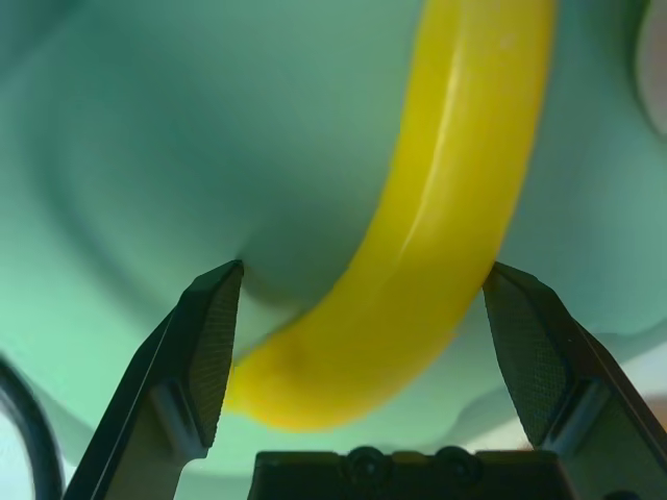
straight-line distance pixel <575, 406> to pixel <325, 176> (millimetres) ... 85
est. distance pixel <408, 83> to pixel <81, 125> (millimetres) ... 92
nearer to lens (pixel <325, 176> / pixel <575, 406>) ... pixel <575, 406>
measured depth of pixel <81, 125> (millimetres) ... 114
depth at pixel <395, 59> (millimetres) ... 112
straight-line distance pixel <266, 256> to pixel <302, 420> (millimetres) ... 54
